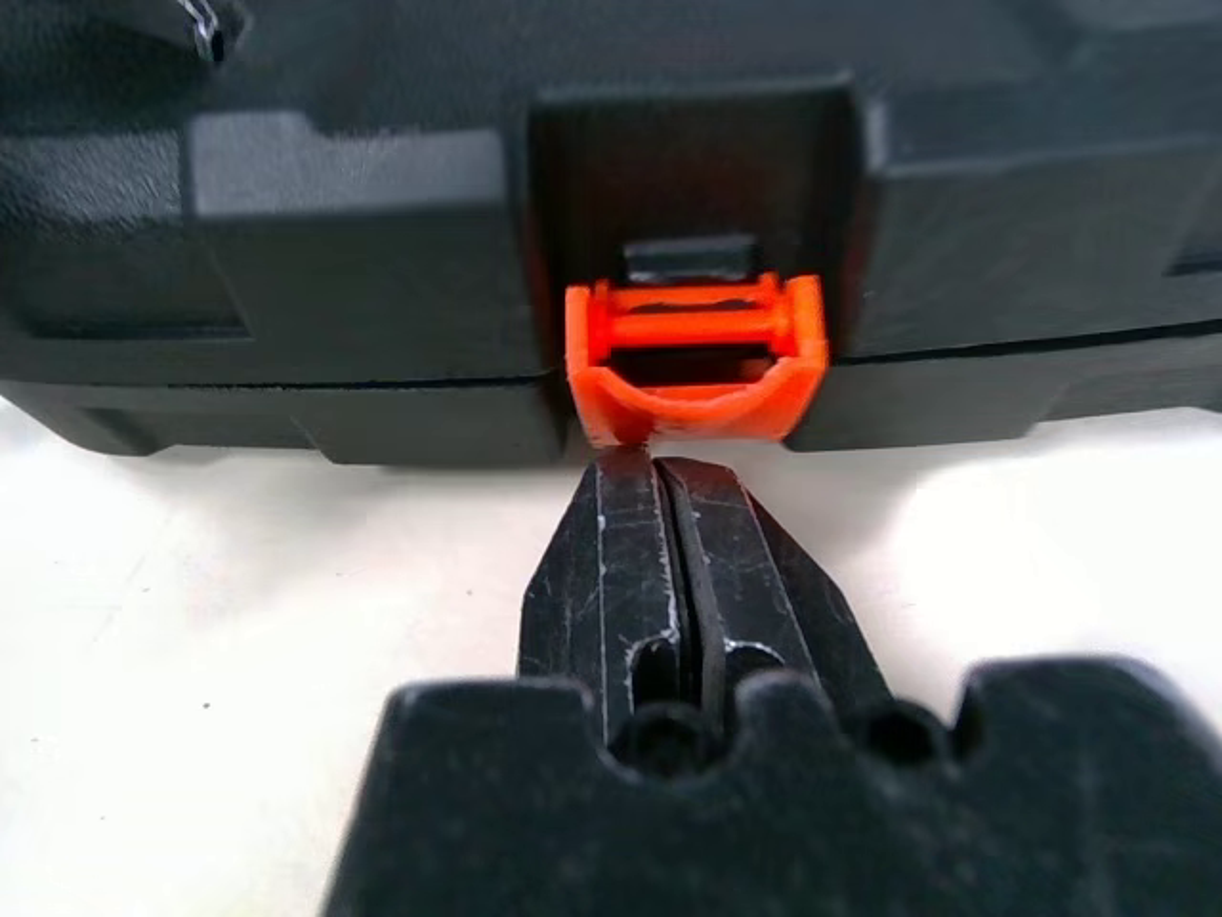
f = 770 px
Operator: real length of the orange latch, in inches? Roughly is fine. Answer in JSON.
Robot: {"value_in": 1}
